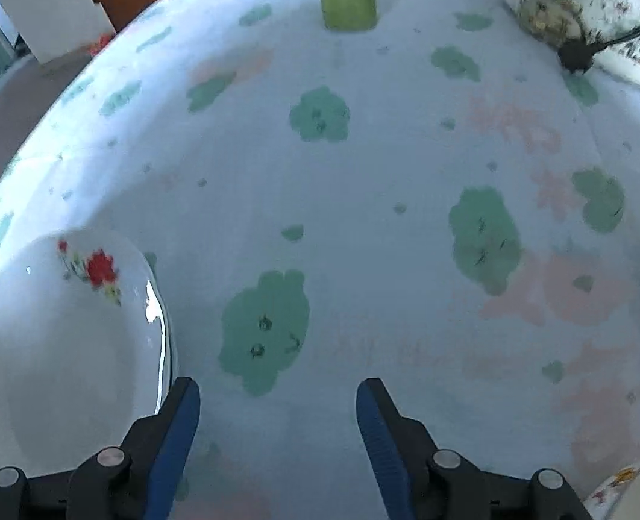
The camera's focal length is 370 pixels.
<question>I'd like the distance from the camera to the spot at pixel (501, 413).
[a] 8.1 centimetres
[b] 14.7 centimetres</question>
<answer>b</answer>
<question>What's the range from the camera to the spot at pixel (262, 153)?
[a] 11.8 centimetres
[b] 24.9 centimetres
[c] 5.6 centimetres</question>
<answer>b</answer>
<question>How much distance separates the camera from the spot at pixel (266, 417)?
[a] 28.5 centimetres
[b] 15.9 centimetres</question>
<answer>b</answer>
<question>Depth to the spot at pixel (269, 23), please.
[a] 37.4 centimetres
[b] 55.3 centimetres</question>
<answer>a</answer>
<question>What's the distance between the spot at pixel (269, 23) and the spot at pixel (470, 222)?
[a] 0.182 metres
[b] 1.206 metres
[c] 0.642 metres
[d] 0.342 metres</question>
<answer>d</answer>
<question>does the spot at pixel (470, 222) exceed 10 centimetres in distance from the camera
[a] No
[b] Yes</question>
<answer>b</answer>
